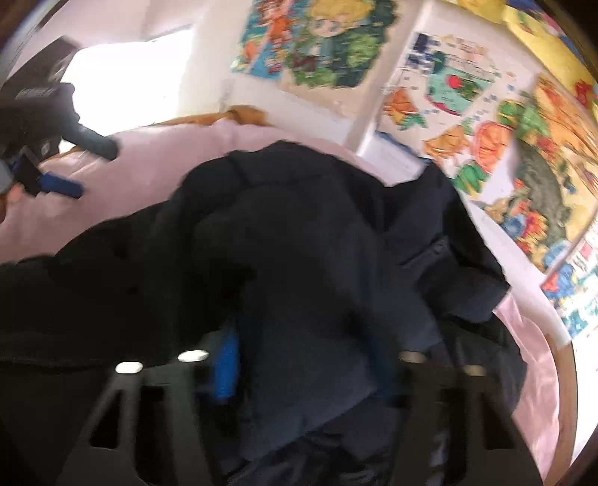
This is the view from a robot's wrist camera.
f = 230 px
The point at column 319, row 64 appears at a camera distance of 41 centimeters.
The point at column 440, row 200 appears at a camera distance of 24 centimeters.
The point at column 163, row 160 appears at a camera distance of 27 centimeters.
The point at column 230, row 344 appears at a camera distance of 9 centimeters.
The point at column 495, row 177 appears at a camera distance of 32 centimeters.
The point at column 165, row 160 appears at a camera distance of 27 centimeters.
